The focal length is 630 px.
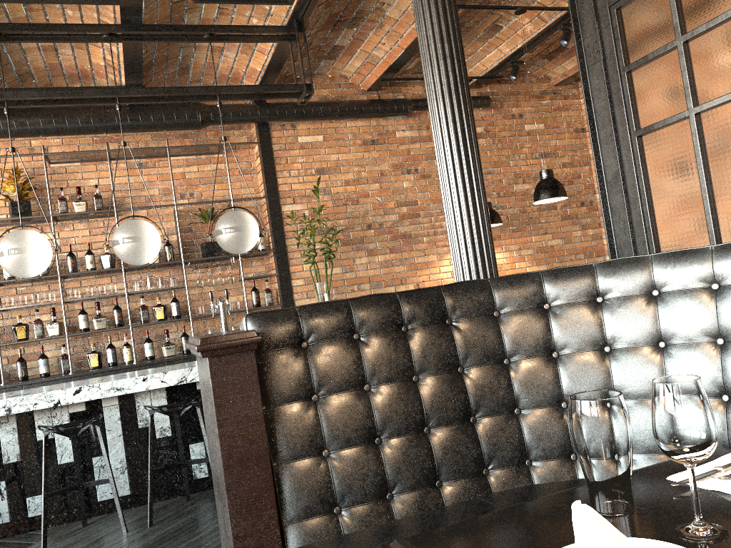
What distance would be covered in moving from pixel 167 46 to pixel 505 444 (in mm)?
4836

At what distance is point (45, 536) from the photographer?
12.1ft

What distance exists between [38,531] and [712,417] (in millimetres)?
4392

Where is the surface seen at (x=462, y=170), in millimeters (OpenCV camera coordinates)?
(431, -463, 2821)

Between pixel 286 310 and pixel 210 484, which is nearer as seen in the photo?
pixel 286 310

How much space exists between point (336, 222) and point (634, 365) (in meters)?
4.60

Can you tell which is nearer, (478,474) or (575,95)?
(478,474)

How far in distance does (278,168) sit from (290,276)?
1152 millimetres

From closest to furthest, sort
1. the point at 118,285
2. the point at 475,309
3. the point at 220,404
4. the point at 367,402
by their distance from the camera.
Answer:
the point at 220,404
the point at 367,402
the point at 475,309
the point at 118,285

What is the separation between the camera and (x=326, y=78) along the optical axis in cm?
693

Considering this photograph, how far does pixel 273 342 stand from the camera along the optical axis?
2029mm

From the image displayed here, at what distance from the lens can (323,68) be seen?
6776 mm

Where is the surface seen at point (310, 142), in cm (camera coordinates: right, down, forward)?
(-59, -142, 683)

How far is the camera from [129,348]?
20.3 feet

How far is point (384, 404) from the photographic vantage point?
2.08m

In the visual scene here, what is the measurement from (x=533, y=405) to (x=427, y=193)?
522 centimetres

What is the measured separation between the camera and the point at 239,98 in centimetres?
506

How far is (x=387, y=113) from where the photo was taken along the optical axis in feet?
22.6

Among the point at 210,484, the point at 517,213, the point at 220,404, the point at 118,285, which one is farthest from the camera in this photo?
the point at 517,213

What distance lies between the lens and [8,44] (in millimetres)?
5108

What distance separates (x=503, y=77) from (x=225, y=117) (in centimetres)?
348

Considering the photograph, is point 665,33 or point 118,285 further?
point 118,285

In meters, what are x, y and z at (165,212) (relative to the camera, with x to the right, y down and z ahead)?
(-2.09, -0.64, 6.64)
